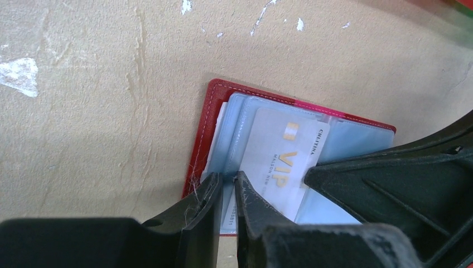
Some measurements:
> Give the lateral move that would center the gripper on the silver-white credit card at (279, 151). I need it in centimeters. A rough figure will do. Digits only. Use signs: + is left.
-3
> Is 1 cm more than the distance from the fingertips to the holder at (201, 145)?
No.
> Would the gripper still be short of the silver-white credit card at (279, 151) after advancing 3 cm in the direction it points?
No.
